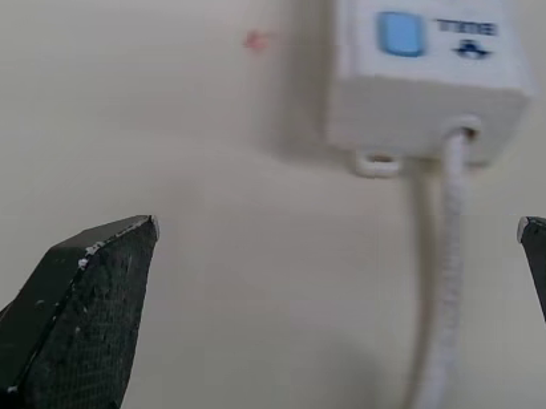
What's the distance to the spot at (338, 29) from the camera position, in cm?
Somewhere near 16.0 cm.
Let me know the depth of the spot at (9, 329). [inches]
The camera is 2.5 in from the spot at (9, 329).
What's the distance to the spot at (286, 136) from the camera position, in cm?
Somewhere near 16.6 cm.
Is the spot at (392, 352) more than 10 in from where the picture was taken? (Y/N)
N.
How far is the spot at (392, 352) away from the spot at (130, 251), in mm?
Around 72 mm, point to point.
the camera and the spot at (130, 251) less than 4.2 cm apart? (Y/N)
N.
